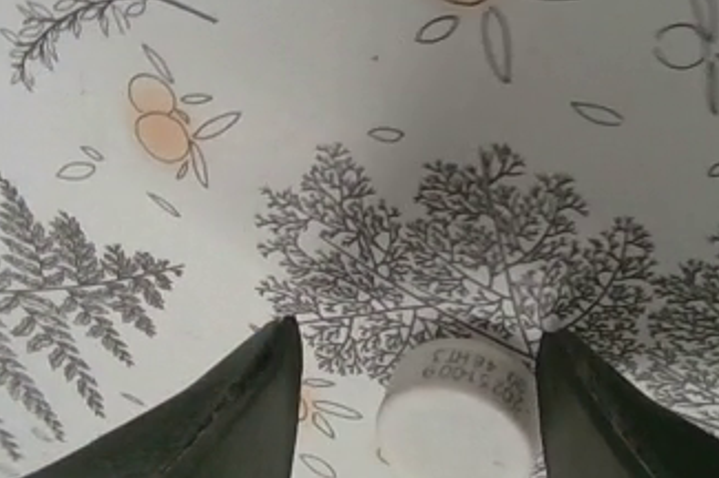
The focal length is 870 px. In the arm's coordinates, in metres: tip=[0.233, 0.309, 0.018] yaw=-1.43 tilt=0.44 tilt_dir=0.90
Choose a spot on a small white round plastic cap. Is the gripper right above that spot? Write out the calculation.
Small white round plastic cap: pixel (456, 417)
Where the gripper would land: (428, 320)
Offset right in the image ≈ 0.009 m
Offset up in the image ≈ -0.010 m
Image right, in the arm's axes = (cos(yaw), sin(yaw)) = (cos(-1.43), sin(-1.43)) = (0.140, -0.990)
Image up, in the arm's axes = (-sin(yaw), cos(yaw)) = (0.990, 0.140)
Move = offset right · image right + offset up · image up = 0.009 · (0.140, -0.990) + (-0.010) · (0.990, 0.140) = (-0.009, -0.010) m
Goal = tip + move = (0.233, 0.309) + (-0.009, -0.010) = (0.224, 0.299) m
Distance to move = √((-0.009)² + (-0.010)²) = 0.013 m
Lined up (within 0.02 m)? 0.013 < 0.02, so yes
